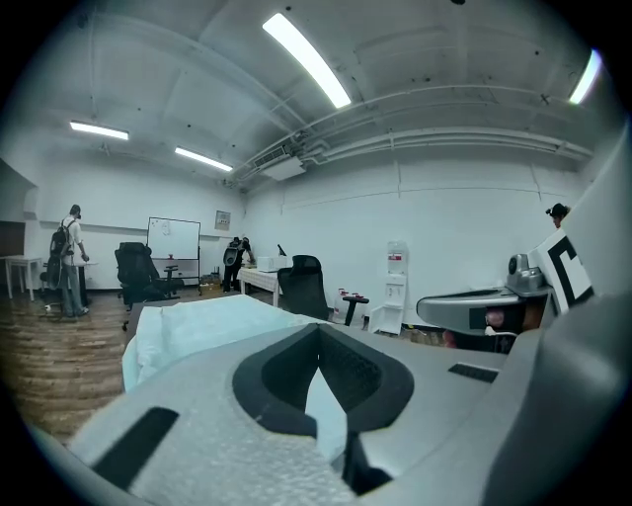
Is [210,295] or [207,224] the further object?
[207,224]

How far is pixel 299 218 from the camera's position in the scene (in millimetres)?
3088

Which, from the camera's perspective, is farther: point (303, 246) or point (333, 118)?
point (303, 246)

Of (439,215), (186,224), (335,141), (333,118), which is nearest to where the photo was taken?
(439,215)

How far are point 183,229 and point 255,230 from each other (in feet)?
5.878

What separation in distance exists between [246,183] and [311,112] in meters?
2.777

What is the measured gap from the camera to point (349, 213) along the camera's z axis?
2499mm

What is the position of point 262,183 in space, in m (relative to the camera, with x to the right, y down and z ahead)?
(-1.506, -1.922, 3.906)

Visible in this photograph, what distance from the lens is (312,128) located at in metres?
2.247

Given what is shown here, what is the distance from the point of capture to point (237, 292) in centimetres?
341.7

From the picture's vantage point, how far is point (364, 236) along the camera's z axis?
2.335m

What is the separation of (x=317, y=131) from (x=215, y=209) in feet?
10.543

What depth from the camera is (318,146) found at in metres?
2.256

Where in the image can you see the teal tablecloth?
(322,405)

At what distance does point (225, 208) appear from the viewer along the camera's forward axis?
3.814m

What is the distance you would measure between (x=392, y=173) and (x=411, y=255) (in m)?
1.350

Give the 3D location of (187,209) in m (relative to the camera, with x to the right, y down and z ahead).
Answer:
(-3.149, -1.027, 2.936)

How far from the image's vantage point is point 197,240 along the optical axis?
291.7 cm
